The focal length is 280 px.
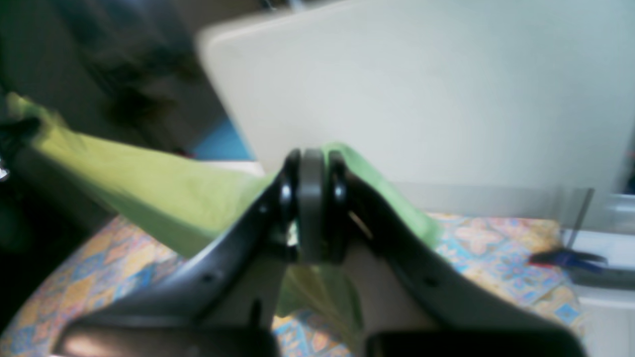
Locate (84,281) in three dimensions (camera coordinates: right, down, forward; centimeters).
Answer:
(-65.2, 28.8, 76.8)

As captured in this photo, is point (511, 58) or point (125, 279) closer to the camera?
point (511, 58)

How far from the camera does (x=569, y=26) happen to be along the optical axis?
36.6cm

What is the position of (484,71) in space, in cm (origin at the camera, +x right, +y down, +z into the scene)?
(26.2, -16.8, 43.3)

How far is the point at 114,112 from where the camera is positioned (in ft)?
6.844

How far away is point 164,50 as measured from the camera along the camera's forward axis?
2273 millimetres

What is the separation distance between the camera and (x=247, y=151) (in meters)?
1.051

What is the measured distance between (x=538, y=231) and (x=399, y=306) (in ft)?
2.031

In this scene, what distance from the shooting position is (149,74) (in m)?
2.227

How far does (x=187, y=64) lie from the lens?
244.2 centimetres

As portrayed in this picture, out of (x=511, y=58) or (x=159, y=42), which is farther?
(x=159, y=42)

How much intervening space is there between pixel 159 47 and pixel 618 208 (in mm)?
2765

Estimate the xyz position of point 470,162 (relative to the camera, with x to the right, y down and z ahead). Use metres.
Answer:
(0.300, -0.031, 0.538)

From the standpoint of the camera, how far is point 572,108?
0.426 m

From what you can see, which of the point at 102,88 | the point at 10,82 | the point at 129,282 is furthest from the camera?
the point at 102,88

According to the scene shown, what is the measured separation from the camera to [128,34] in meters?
2.060

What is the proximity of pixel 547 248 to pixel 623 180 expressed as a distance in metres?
0.170

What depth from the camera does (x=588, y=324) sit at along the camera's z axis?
0.399 metres

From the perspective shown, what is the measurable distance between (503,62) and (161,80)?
2543mm

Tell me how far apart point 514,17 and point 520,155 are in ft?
0.779

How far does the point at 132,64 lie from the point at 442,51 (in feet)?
7.982

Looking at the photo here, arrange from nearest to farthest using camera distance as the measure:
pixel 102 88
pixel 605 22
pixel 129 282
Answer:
pixel 605 22 < pixel 129 282 < pixel 102 88

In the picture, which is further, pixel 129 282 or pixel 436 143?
pixel 129 282
